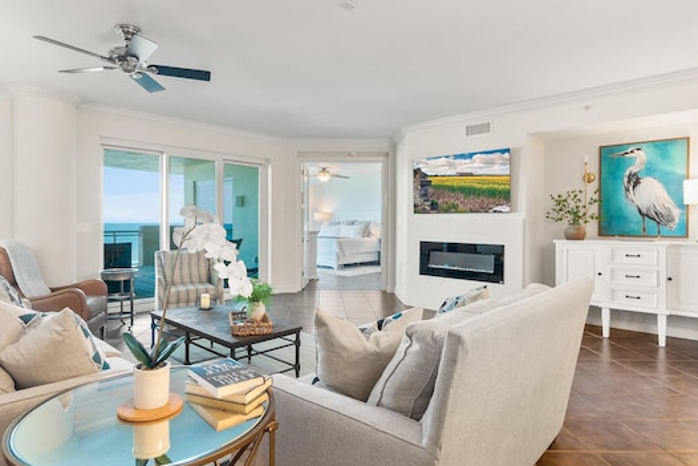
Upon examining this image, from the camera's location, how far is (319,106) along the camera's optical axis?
5.04 metres

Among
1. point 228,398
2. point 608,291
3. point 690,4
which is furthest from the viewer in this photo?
point 608,291

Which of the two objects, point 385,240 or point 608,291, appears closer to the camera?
point 608,291

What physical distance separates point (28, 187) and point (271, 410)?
453 centimetres

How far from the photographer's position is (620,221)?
190 inches

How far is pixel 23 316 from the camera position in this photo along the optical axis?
4.95ft

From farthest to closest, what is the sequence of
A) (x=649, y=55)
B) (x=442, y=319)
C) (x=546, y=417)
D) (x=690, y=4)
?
1. (x=649, y=55)
2. (x=690, y=4)
3. (x=546, y=417)
4. (x=442, y=319)

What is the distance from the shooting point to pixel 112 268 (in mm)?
5162

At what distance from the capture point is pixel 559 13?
283 centimetres

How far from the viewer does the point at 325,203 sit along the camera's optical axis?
12.3 meters

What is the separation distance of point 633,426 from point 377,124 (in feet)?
14.7

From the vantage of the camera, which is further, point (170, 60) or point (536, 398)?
point (170, 60)

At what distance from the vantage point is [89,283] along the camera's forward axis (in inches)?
162

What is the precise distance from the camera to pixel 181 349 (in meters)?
3.93

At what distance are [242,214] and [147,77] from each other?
3701mm

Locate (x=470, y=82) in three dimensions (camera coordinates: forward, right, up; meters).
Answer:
(4.19, 1.20, 1.49)

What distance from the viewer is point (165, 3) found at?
261cm

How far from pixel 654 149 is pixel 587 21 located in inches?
95.0

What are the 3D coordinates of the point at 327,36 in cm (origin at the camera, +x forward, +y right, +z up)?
(311, -17, 147)

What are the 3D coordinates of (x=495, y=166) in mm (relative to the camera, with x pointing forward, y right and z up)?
(5161, 1781, 811)

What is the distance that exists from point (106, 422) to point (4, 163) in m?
4.55

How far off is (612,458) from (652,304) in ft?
8.56

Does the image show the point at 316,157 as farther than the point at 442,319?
Yes
